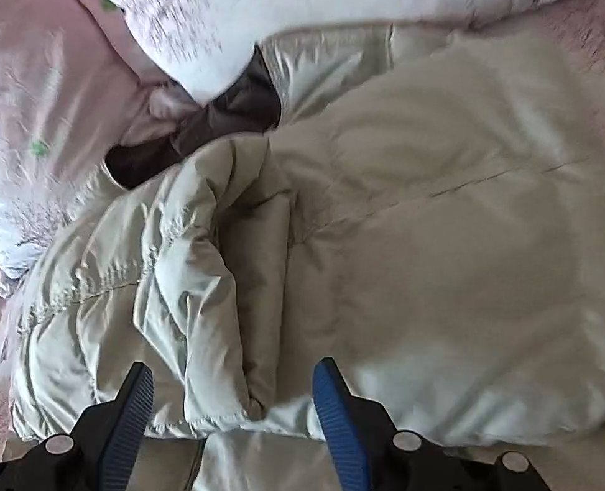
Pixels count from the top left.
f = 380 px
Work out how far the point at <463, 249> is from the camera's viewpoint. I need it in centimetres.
13.3
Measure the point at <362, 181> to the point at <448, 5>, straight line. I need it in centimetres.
16.6
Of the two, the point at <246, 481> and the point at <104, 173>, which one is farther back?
point at <104, 173>
